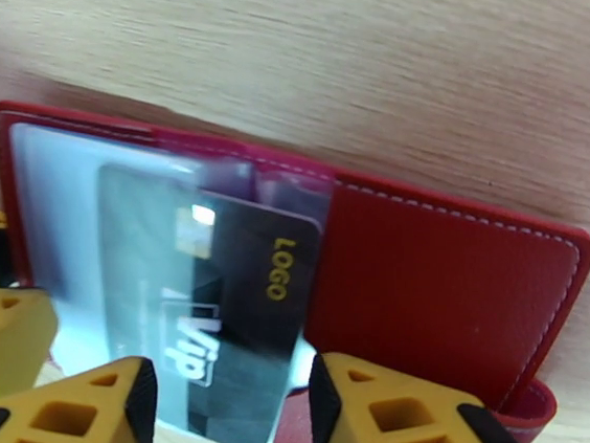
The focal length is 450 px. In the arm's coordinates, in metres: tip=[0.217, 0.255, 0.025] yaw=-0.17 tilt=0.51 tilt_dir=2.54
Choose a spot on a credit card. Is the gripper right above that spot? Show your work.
Credit card: pixel (244, 320)
Spot straight below the gripper: (257, 352)
Error right in the image ≈ -0.003 m
Error up in the image ≈ 0.009 m
Image right, in the arm's axes = (cos(yaw), sin(yaw)) = (cos(-0.17), sin(-0.17)) = (0.986, -0.169)
Image up, in the arm's axes = (-sin(yaw), cos(yaw)) = (0.169, 0.986)
Move = error right · image right + error up · image up = -0.003 · (0.986, -0.169) + 0.009 · (0.169, 0.986) = (-0.001, 0.009) m
New position = tip + move = (0.217, 0.255) + (-0.001, 0.009) = (0.216, 0.264) m
Distance to move = √((-0.001)² + 0.009²) = 0.009 m
Lined up (within 0.02 m)? 0.009 < 0.02, so yes
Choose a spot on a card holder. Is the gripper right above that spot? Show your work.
Card holder: pixel (443, 289)
Spot straight below the gripper: (257, 352)
Error right in the image ≈ 0.038 m
Error up in the image ≈ 0.025 m
Image right, in the arm's axes = (cos(yaw), sin(yaw)) = (cos(-0.17), sin(-0.17)) = (0.986, -0.169)
Image up, in the arm's axes = (-sin(yaw), cos(yaw)) = (0.169, 0.986)
Move = error right · image right + error up · image up = 0.038 · (0.986, -0.169) + 0.025 · (0.169, 0.986) = (0.042, 0.018) m
New position = tip + move = (0.217, 0.255) + (0.042, 0.018) = (0.259, 0.273) m
Distance to move = √(0.042² + 0.018²) = 0.046 m
Lined up (within 0.02 m)? 0.046 ≥ 0.02, so no
